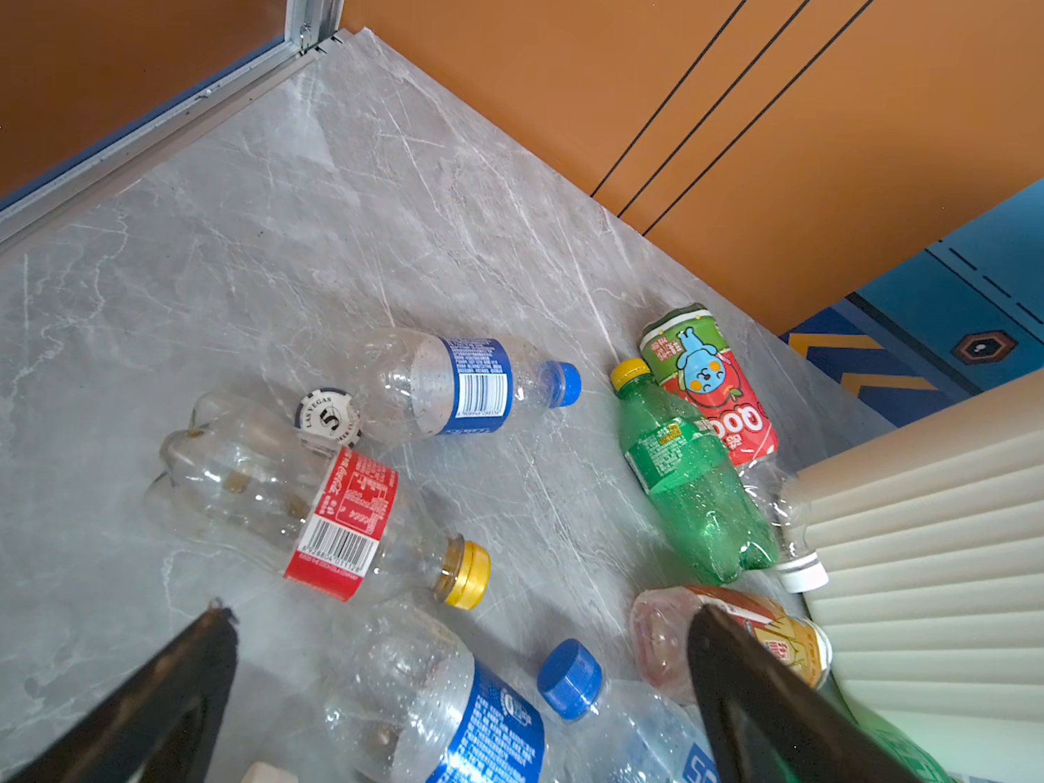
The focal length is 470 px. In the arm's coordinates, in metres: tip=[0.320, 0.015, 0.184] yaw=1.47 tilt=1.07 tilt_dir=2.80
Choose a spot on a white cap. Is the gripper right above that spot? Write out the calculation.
White cap: pixel (800, 573)
Where the gripper would land: (310, 664)
Offset right in the image ≈ 0.321 m
Offset up in the image ≈ 0.052 m
Image right, in the arm's axes = (cos(yaw), sin(yaw)) = (cos(1.47), sin(1.47)) = (0.101, 0.995)
Image up, in the arm's axes = (-sin(yaw), cos(yaw)) = (-0.995, 0.101)
Move = offset right × image right + offset up × image up = 0.321 × (0.101, 0.995) + 0.052 × (-0.995, 0.101) = (-0.019, 0.325) m
Target = tip + move = (0.320, 0.015) + (-0.019, 0.325) = (0.301, 0.340) m
Length of the move = √((-0.019)² + 0.325²) = 0.326 m
Lined up (within 0.02 m)? 0.326 ≥ 0.02, so no
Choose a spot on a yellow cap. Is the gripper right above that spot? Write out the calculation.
Yellow cap: pixel (474, 573)
Where the gripper would land: (310, 664)
Offset right in the image ≈ 0.066 m
Offset up in the image ≈ 0.036 m
Image right, in the arm's axes = (cos(yaw), sin(yaw)) = (cos(1.47), sin(1.47)) = (0.101, 0.995)
Image up, in the arm's axes = (-sin(yaw), cos(yaw)) = (-0.995, 0.101)
Move = offset right × image right + offset up × image up = 0.066 × (0.101, 0.995) + 0.036 × (-0.995, 0.101) = (-0.029, 0.069) m
Target = tip + move = (0.320, 0.015) + (-0.029, 0.069) = (0.291, 0.084) m
Length of the move = √((-0.029)² + 0.069²) = 0.075 m
Lined up (within 0.02 m)? 0.075 ≥ 0.02, so no
